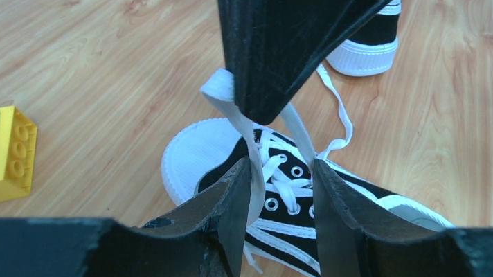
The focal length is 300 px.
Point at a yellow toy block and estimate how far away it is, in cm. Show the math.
Position in the image: (11, 130)
Edges: (11, 106), (11, 199)
Apparent size = 199 - 106 = 93 px
Actual size ~ 7.0 cm
Depth = focal length * actual size / apparent size = 300 * 7.0 / 93 = 22.6 cm
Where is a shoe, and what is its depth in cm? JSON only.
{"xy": [207, 147], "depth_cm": 22.4}
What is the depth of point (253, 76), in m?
0.078
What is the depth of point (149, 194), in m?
0.239
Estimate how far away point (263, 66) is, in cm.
7.6
